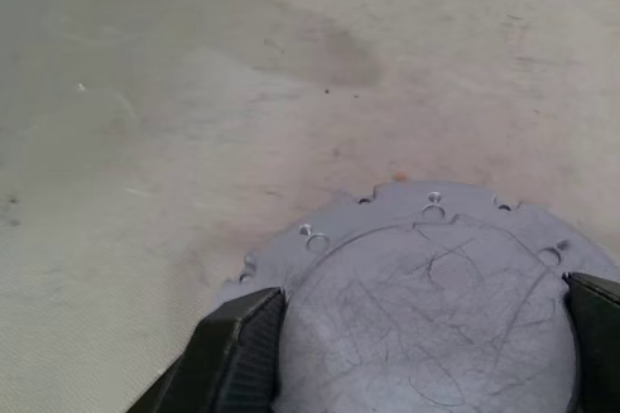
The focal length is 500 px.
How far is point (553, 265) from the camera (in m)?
0.10
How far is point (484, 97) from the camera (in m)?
0.15
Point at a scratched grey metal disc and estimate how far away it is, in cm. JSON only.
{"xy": [426, 403], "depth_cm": 8.5}
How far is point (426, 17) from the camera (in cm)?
16.4
